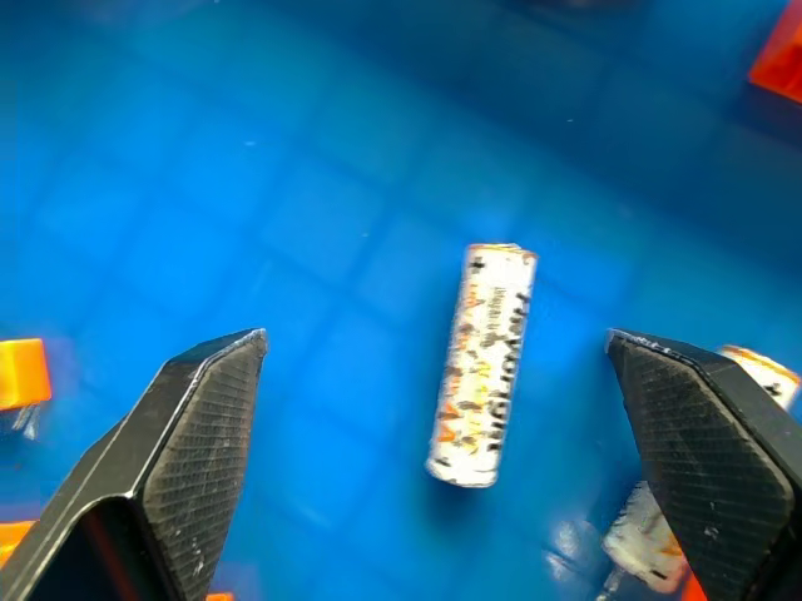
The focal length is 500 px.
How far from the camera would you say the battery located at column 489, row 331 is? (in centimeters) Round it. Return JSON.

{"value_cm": 10}

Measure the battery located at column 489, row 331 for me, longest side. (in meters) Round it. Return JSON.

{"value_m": 0.05}

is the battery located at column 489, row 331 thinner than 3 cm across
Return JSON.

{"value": true}

